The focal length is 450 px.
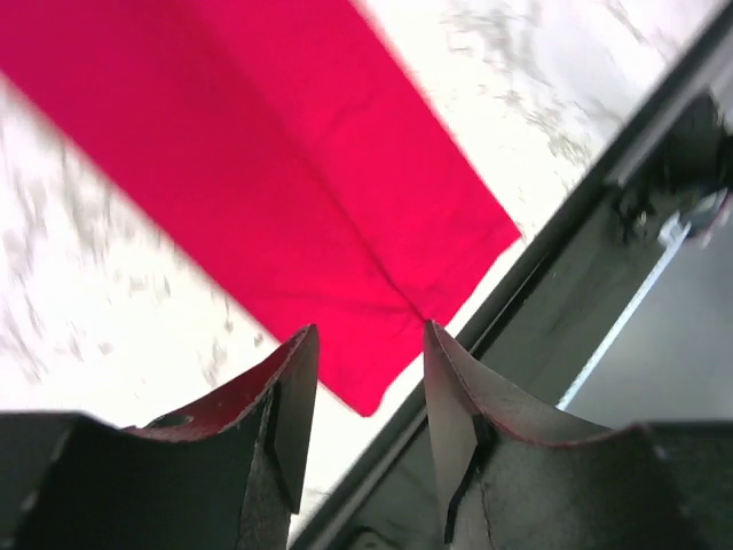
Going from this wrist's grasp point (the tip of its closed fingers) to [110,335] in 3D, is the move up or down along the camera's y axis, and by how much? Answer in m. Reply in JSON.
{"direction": "down", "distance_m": 0.023}

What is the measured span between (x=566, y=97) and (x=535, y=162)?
76 millimetres

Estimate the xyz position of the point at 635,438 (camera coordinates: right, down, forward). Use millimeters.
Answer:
(20, 12, 34)

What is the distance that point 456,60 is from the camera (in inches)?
15.78

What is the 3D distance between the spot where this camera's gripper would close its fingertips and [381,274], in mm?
237

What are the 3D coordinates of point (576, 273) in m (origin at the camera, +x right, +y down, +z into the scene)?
(0.215, -0.004, 0.473)

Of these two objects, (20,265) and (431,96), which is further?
(431,96)

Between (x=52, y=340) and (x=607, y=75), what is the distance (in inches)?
22.03

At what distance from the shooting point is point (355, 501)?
40.2 centimetres

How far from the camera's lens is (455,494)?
0.288ft

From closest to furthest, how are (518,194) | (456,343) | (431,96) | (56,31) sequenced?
1. (456,343)
2. (56,31)
3. (431,96)
4. (518,194)

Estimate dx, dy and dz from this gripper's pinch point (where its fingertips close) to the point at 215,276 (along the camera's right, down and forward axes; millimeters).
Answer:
(-117, -19, 189)

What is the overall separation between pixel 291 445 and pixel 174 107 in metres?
0.291

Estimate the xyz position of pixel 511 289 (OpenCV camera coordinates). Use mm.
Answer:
(138, 12, 446)

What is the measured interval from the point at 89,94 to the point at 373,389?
0.306 m

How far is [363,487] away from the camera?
0.403 meters

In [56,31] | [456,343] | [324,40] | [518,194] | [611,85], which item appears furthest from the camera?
[611,85]

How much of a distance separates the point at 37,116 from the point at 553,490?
0.362 m

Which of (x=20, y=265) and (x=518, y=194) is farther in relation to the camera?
(x=518, y=194)

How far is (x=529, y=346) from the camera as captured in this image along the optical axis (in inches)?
17.95

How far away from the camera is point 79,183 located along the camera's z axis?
30.1cm

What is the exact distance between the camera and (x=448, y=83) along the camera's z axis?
1.312ft

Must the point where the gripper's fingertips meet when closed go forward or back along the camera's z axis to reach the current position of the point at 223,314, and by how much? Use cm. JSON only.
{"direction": "forward", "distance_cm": 19.5}

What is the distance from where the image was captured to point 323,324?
0.372 metres

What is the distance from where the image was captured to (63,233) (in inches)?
11.81

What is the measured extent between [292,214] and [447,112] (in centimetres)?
17.0

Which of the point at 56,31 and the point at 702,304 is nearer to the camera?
the point at 56,31
